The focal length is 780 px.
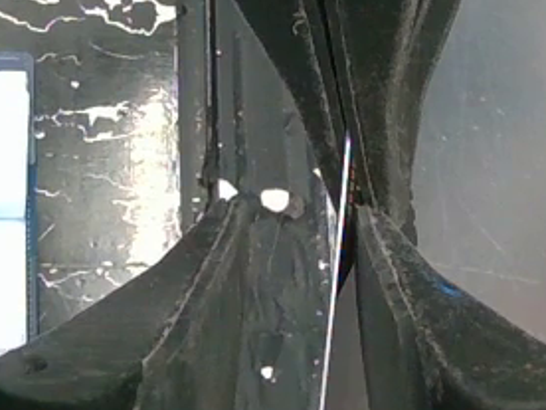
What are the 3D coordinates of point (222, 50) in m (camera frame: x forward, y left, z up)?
(0.437, 0.029, 0.088)

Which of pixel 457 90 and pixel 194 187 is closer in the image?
pixel 194 187

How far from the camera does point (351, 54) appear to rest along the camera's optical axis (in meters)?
0.127

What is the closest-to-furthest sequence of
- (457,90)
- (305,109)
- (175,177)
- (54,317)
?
(305,109)
(54,317)
(175,177)
(457,90)

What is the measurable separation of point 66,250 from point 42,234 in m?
0.014

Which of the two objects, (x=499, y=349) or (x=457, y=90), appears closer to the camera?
(x=499, y=349)

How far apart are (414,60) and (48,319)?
27.0 cm

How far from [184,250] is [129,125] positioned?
301 millimetres

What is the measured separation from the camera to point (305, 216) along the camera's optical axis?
0.436 meters

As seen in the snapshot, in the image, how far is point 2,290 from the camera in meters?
0.360

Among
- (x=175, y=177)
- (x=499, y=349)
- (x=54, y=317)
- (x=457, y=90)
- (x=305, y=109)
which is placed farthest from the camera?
(x=457, y=90)

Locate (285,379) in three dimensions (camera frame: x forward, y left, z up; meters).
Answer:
(0.414, -0.007, -0.090)

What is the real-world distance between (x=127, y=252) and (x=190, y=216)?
0.124 ft

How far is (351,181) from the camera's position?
152 mm

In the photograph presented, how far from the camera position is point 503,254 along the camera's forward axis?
0.475 meters

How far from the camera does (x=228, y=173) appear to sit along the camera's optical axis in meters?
0.425

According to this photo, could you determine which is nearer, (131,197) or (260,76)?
(131,197)

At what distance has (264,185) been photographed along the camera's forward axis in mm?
431

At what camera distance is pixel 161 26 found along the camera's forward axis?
1.390 feet

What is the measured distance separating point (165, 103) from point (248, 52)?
6.1 centimetres

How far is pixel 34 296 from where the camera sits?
36.9 cm

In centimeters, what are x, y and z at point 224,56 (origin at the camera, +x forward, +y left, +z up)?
(43.7, 2.7, 8.5)

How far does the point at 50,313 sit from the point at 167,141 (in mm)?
104
